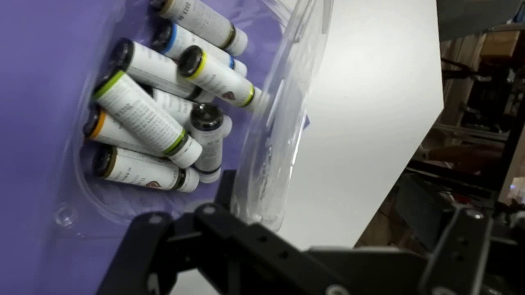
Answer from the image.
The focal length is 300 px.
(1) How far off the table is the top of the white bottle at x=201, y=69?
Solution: It reaches 4.6 cm.
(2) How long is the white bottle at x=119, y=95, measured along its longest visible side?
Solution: About 7.8 cm, I think.
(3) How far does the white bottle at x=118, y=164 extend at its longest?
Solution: That's around 8.1 cm.
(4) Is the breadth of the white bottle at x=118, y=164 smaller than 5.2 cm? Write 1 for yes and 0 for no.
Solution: 1
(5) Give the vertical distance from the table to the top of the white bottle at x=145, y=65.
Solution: Its top is 3.0 cm up.
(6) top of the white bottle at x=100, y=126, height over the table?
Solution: It reaches 2.8 cm.
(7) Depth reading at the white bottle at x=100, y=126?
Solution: 19.0 cm from the camera.
